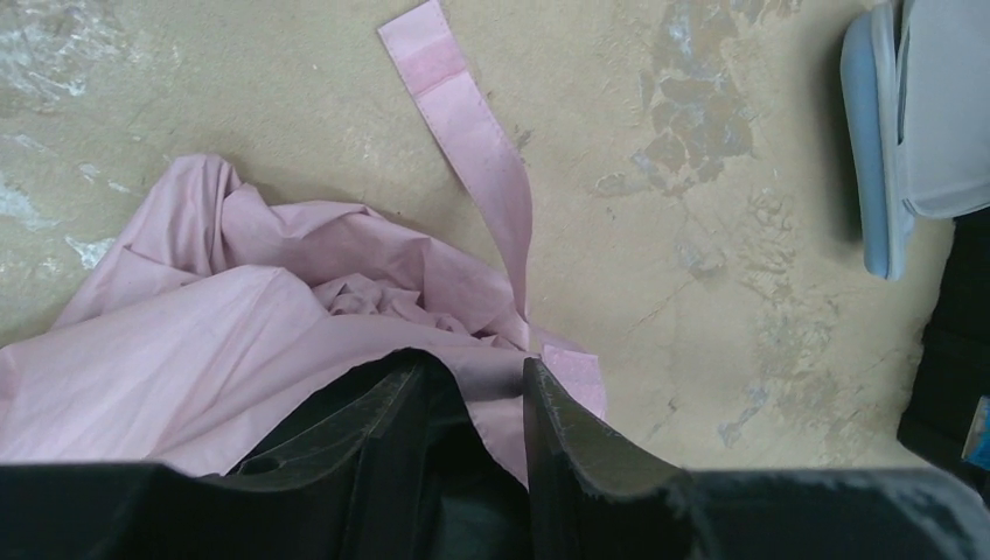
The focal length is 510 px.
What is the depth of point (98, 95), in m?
0.190
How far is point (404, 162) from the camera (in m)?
0.241
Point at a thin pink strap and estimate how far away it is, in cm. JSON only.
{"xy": [424, 51], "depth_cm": 22.8}
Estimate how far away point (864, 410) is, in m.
0.476
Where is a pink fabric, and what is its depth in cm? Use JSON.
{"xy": [245, 296], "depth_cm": 18.0}
